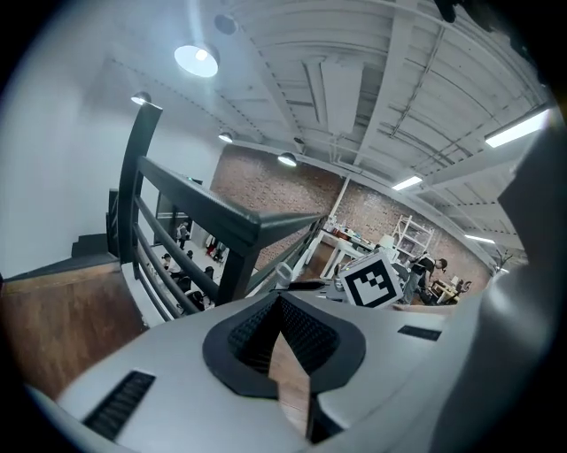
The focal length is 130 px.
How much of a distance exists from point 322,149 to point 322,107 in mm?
2367

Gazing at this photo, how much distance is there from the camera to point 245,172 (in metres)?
5.22

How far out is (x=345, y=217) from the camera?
4.08 metres

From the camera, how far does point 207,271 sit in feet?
11.97

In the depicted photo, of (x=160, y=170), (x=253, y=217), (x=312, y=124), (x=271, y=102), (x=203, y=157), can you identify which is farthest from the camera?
(x=203, y=157)

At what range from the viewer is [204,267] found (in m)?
4.82

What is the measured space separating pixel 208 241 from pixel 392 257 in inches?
251.25

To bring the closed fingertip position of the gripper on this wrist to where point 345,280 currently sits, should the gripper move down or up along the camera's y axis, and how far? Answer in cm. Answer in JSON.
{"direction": "down", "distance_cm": 2.6}

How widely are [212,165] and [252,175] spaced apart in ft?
6.57

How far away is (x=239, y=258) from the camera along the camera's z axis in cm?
23.6

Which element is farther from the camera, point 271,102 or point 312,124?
point 312,124

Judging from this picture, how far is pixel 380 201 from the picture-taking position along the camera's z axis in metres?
3.69

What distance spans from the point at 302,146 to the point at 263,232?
16.100ft

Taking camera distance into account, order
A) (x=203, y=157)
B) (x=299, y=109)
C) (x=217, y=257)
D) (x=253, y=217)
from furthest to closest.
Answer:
(x=217, y=257), (x=203, y=157), (x=299, y=109), (x=253, y=217)

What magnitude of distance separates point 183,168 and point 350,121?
540.2 cm

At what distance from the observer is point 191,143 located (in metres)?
3.96

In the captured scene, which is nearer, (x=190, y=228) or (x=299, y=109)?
(x=299, y=109)

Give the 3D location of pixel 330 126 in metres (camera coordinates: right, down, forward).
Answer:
(0.959, -1.896, 2.185)

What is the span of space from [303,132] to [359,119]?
185.1 centimetres

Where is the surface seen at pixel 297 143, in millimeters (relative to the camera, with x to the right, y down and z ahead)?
(535, -2594, 3976)

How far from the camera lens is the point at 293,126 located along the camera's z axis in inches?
120.86

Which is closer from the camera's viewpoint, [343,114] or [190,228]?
[343,114]

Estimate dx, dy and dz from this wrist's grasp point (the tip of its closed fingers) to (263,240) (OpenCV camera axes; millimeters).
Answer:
(-41, -20, 142)

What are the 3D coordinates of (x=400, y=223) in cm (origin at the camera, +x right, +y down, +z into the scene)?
(379.9, 1.5, 343.4)

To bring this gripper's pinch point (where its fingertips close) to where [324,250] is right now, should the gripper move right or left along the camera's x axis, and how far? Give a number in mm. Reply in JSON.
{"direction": "right", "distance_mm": 1272}

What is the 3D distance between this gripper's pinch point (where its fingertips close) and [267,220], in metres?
0.15

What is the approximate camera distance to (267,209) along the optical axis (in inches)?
198.06
